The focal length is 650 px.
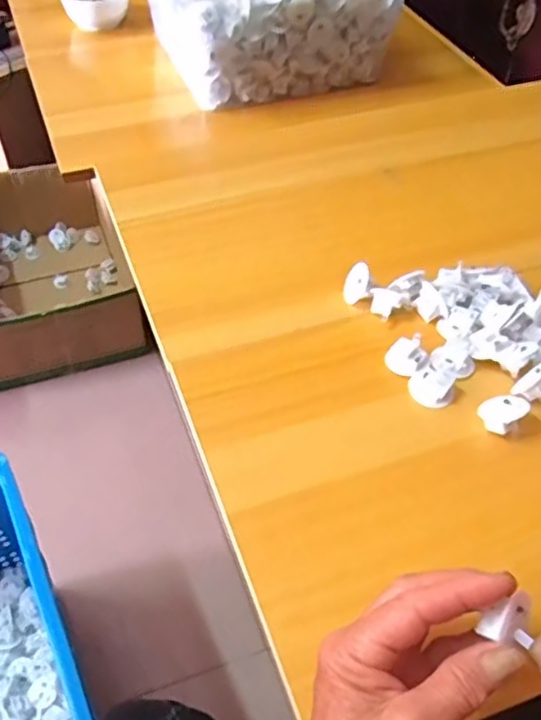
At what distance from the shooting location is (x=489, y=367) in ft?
1.637

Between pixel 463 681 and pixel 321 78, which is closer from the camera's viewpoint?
pixel 463 681

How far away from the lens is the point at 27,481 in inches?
40.82

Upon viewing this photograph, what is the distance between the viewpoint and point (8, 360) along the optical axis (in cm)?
108.6

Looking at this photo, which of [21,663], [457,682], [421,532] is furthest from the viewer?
[21,663]

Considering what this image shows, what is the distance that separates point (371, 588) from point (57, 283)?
1.111 metres

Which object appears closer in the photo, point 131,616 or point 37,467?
point 131,616

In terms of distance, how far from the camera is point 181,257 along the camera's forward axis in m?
0.582

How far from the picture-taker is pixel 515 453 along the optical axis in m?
0.451

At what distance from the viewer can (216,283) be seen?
563 mm

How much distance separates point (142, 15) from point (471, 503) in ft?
3.122

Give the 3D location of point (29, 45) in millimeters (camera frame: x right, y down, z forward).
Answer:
(-355, -463, 968)

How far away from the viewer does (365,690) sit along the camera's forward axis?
28.9 cm

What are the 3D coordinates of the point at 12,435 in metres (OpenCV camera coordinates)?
(-0.444, 0.130, 1.092)

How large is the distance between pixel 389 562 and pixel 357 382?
0.145 meters

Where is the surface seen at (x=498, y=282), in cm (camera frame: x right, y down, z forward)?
(18.3, -6.2, 52.8)

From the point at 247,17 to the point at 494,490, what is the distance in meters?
0.608

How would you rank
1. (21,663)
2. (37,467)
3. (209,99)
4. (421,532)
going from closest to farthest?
(421,532) → (21,663) → (209,99) → (37,467)

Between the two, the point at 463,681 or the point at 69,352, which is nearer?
the point at 463,681

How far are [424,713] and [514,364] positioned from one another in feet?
0.931

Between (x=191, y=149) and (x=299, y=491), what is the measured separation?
0.494 m

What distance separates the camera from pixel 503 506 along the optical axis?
16.77 inches

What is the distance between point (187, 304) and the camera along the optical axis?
0.542 meters
